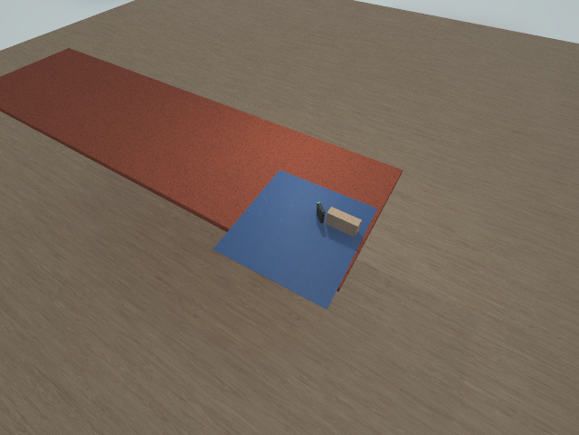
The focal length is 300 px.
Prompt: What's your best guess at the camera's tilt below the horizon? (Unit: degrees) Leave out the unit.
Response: 52

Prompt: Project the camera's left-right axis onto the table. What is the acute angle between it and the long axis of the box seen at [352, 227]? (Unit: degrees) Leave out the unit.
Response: 31

